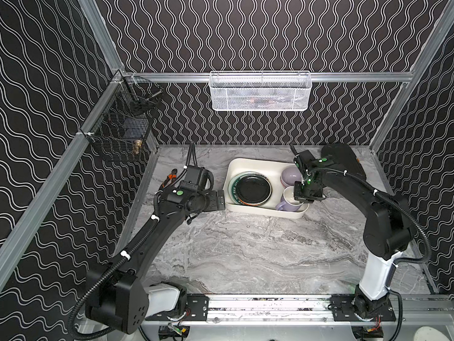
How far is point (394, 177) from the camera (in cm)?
109.4
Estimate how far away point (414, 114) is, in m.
0.955
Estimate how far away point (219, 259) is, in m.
0.866
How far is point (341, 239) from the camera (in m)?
0.912
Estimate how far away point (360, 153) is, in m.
1.205
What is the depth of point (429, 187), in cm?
86.1
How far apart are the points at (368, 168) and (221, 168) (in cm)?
72.6
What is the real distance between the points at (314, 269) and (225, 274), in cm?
32.4
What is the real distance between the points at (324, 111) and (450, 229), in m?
0.666
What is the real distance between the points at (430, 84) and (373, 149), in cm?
42.6
